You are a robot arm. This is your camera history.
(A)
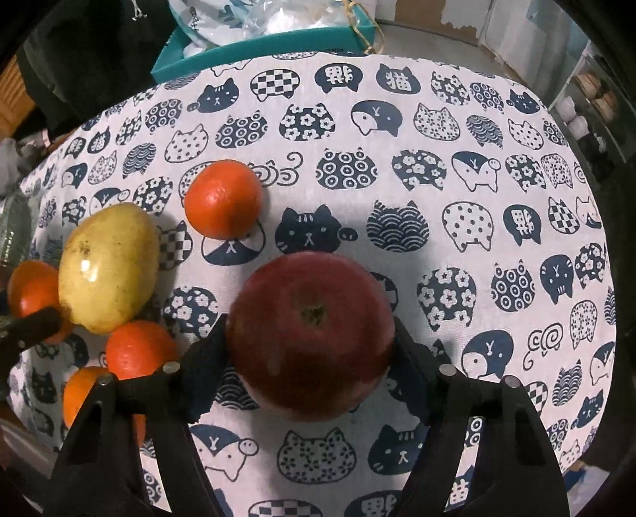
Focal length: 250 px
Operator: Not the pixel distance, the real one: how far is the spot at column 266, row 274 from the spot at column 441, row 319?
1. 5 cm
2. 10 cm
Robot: 2.
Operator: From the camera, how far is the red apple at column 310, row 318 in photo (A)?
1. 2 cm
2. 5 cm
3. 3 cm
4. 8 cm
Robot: 4.
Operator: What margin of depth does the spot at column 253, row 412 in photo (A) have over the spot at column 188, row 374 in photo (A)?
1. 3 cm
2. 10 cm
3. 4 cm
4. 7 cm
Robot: 3.
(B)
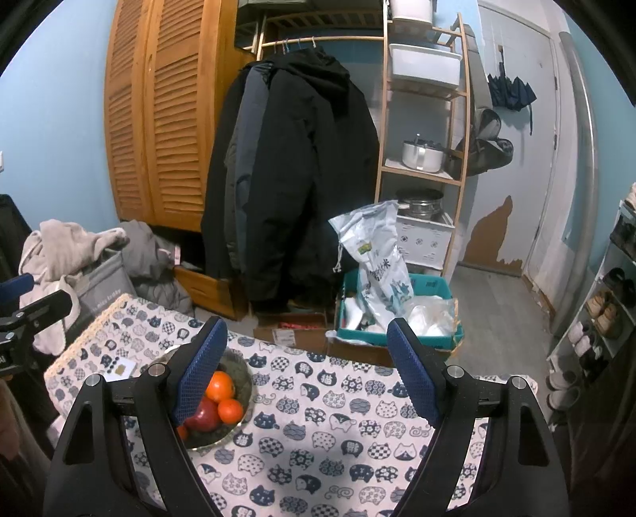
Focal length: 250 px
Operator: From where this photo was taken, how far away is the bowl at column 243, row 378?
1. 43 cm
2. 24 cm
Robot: 1.
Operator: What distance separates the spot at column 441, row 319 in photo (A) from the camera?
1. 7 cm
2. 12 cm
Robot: 2.
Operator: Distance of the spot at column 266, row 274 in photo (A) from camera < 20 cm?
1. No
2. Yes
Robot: 2.
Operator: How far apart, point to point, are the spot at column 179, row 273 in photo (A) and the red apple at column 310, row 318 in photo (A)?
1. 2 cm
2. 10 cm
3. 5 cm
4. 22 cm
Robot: 2.
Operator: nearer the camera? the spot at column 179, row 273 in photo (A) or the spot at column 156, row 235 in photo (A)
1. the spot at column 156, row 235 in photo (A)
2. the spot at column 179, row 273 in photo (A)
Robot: 1.
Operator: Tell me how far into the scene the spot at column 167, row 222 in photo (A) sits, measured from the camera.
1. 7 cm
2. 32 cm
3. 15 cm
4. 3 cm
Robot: 3.
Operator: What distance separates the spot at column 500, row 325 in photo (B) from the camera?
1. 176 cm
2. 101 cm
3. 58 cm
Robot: 2.
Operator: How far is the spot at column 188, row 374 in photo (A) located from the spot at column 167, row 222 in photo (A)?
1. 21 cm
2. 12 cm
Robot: 2.
